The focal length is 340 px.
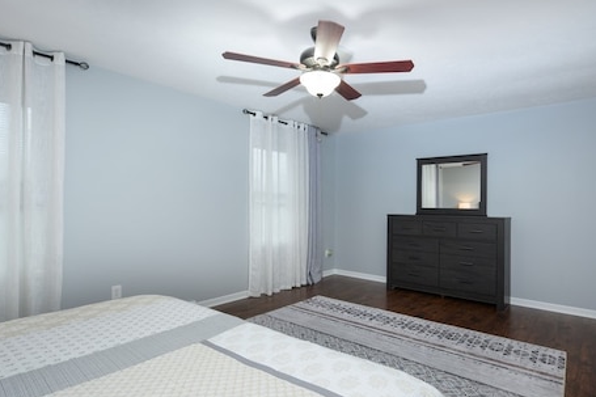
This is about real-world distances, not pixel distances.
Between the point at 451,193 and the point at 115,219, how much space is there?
3731 mm

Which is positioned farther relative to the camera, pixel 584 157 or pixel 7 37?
pixel 584 157

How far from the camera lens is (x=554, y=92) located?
311 centimetres

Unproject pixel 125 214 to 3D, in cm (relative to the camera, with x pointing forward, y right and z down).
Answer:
(335, -154, 14)

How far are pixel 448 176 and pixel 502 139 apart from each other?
0.77 metres

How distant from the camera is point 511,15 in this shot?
1885 mm

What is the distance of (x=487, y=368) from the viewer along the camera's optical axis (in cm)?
226

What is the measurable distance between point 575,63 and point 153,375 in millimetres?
3400

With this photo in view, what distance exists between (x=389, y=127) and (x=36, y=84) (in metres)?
3.87

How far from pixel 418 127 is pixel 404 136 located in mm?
242

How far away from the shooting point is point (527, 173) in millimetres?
3645

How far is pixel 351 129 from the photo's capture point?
5.04 m

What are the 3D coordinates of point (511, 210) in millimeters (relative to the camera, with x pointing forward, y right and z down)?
(3756, 2534, 140)

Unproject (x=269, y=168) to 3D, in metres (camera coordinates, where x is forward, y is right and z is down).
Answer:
(4.40, -0.33, -0.38)

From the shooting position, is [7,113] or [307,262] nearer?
[7,113]

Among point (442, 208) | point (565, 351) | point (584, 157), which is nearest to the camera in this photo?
point (565, 351)

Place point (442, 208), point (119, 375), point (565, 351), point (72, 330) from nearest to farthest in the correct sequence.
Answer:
1. point (119, 375)
2. point (72, 330)
3. point (565, 351)
4. point (442, 208)

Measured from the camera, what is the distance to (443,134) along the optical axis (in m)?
4.33

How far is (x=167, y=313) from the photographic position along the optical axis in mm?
1950

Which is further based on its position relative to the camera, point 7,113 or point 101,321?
point 7,113

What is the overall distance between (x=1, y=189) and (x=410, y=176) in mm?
4157

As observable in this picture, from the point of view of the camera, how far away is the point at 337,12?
199cm

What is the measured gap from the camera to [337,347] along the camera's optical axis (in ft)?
8.83
